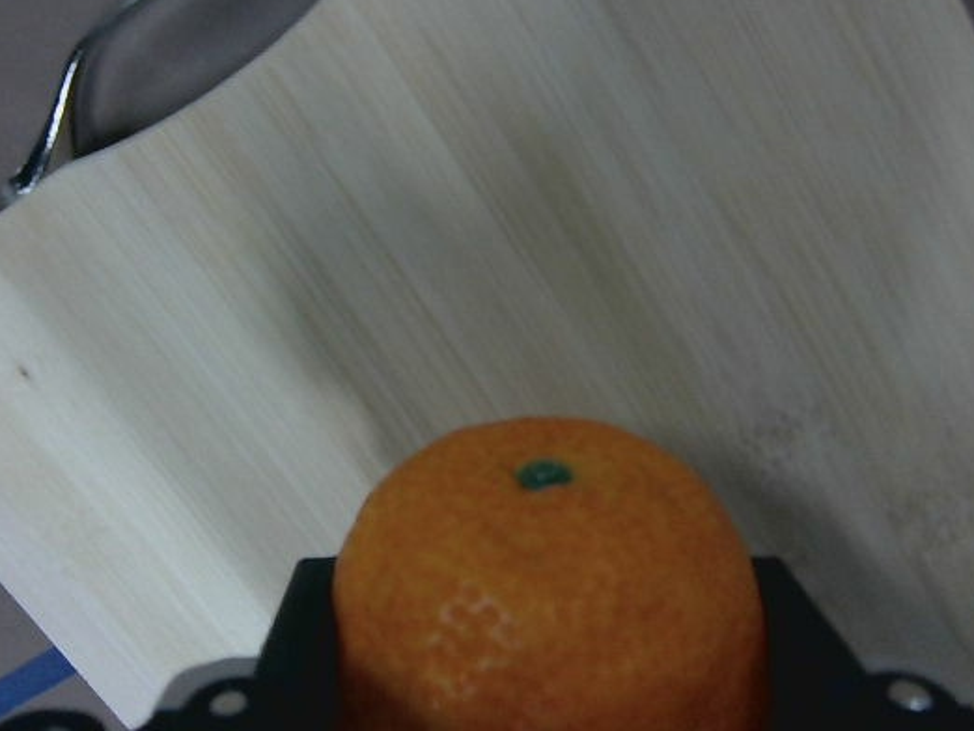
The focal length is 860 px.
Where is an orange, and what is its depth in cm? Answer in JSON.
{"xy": [543, 573], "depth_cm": 11.6}
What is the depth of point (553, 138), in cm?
17.1
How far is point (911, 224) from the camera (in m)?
0.168
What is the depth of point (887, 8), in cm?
15.7
